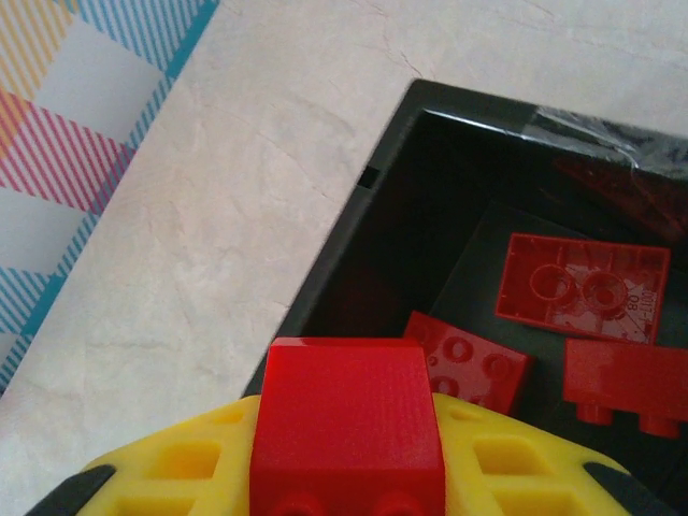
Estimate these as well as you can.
**Question:** Does the camera see the black bin seen at x=349, y=231 from a shorter distance than the red brick seen at x=345, y=403? Write 1 for yes and 0 for no.
**Answer:** 0

**Question:** Does the camera see pixel x=487, y=223 from a shorter distance than the plaid wall seen at x=75, y=117? Write 1 for yes and 0 for no.
**Answer:** 1

**Question:** Does the camera see pixel x=413, y=219 from a shorter distance than pixel x=549, y=496? Write 1 for yes and 0 for no.
**Answer:** 0

**Question:** Does the camera see pixel x=409, y=342 from a shorter distance than pixel x=591, y=321? Write 1 for yes and 0 for no.
**Answer:** 1

**Question:** distance from camera to pixel x=650, y=211? Measure in m. Answer in a sentence.
**Answer:** The range from the camera to pixel x=650, y=211 is 0.110 meters.

**Question:** Compute the depth of pixel x=332, y=284 in camera coordinates. Measure in m. Answer in a sentence.
**Answer:** Judging by eye, pixel x=332, y=284 is 0.136 meters from the camera.

**Question:** I'm wondering how far pixel x=332, y=284 is from the black bin seen at x=349, y=231. Measure in m. Answer in a sentence.
**Answer:** The 3D distance between the black bin seen at x=349, y=231 and pixel x=332, y=284 comes to 0.018 meters.

